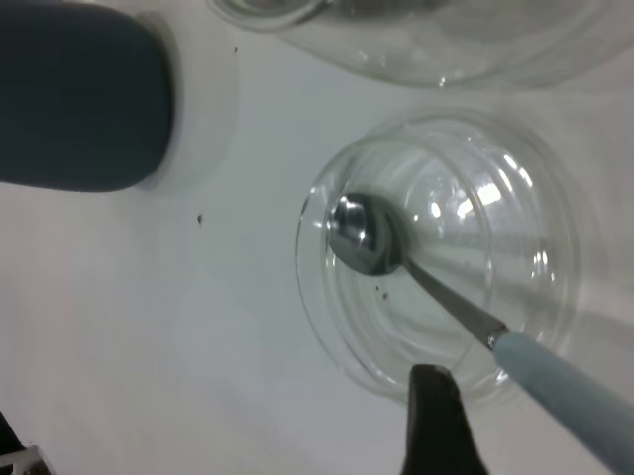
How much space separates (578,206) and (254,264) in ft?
0.470

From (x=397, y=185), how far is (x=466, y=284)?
0.040m

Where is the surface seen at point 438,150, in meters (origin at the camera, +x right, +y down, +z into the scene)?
(0.039, -0.028, 0.184)

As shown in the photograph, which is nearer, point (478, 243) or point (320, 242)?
point (478, 243)

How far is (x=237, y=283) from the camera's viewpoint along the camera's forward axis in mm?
273

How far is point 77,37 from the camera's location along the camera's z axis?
10.59 inches

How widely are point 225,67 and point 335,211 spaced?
0.096 m

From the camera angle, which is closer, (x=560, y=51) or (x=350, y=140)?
(x=560, y=51)

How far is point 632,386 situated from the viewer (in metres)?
0.146

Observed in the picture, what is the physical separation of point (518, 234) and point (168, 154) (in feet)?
0.655

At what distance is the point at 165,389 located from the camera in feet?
1.091

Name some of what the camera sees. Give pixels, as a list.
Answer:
- blue handle [565, 391]

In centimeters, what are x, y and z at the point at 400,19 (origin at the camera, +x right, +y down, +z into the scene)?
(2.8, -7.1, 19.2)

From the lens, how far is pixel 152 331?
34.1 cm

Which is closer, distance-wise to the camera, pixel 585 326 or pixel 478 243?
pixel 585 326

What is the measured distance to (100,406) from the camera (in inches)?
15.96

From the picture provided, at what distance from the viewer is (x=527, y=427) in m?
0.168

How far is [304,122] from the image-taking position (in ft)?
0.756
